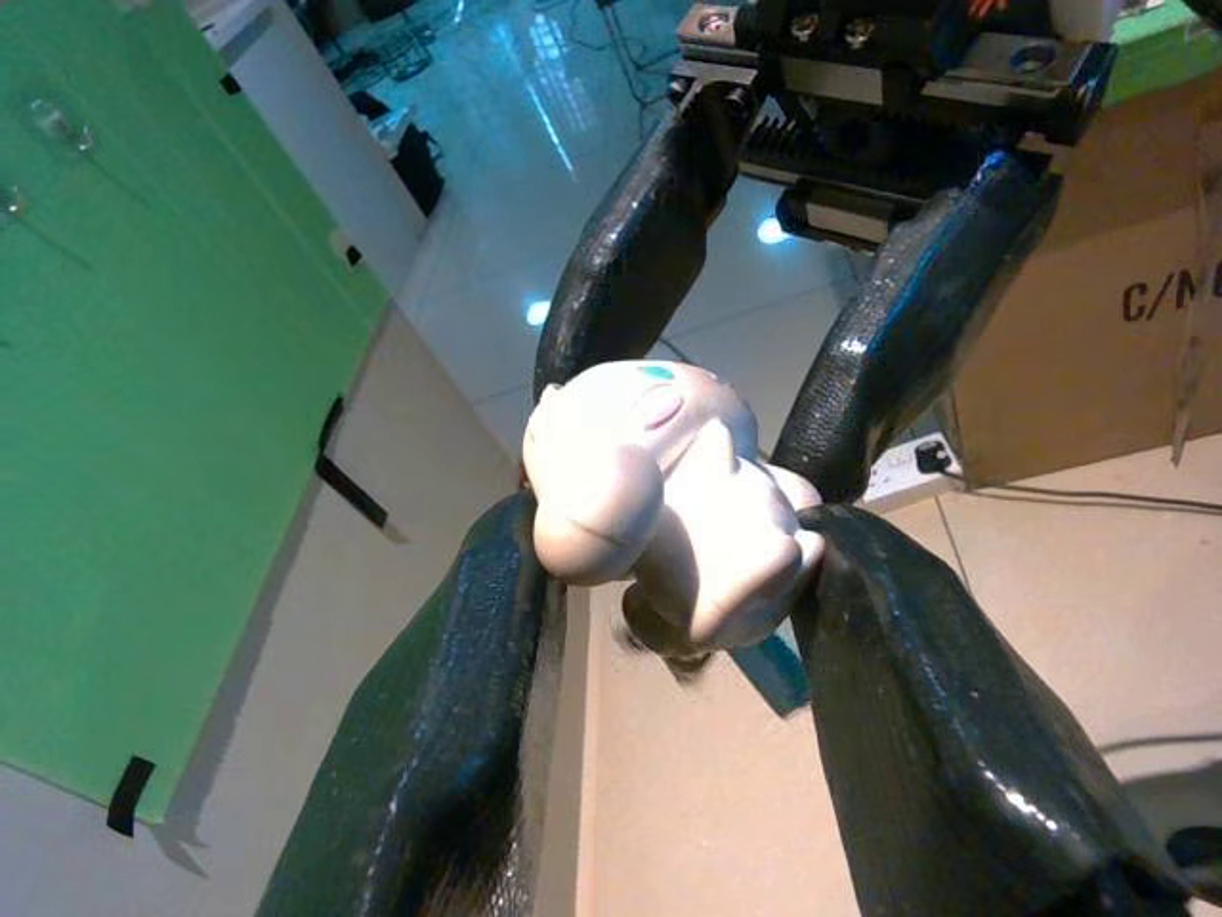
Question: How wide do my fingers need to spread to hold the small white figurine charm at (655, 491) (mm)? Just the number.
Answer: 36

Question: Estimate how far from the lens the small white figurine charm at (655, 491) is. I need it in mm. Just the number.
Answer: 83

